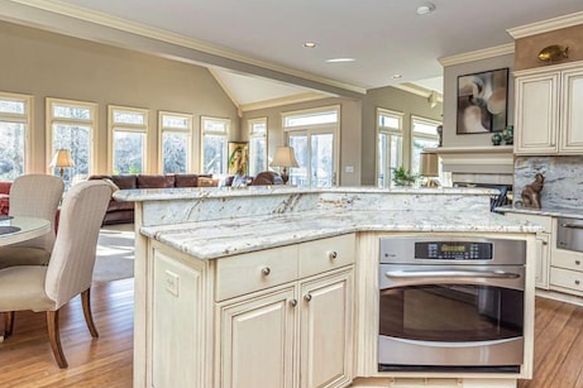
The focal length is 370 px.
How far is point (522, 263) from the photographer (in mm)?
1823

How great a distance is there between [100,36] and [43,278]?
2.69 metres

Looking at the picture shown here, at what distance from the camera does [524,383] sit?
6.62 ft

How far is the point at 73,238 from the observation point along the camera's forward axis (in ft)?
7.40

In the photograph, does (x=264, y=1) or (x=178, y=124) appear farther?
(x=178, y=124)

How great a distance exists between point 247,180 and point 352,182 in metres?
2.38

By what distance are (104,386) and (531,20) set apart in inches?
180

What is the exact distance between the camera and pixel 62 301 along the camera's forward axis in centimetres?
229

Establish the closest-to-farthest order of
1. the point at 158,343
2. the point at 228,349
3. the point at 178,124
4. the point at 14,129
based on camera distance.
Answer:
the point at 228,349, the point at 158,343, the point at 14,129, the point at 178,124

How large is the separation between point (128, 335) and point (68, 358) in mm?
375

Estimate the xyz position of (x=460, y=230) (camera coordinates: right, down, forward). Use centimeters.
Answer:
(87, 18, 182)

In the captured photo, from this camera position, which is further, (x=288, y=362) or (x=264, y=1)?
(x=264, y=1)

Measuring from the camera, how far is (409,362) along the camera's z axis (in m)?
1.93

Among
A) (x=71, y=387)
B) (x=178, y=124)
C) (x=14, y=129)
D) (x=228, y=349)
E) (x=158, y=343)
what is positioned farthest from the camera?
(x=178, y=124)

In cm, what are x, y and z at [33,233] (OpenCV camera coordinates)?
(-151, 23, 235)

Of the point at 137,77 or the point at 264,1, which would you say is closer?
the point at 264,1

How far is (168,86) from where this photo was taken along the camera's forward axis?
898 centimetres

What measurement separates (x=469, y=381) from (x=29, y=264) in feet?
10.1

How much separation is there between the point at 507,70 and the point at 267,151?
6.35 meters

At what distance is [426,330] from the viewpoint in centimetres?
192

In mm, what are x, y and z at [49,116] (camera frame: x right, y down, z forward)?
(-4621, -1511, 7509)

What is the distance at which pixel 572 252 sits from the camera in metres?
3.06

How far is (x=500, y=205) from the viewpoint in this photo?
13.3ft
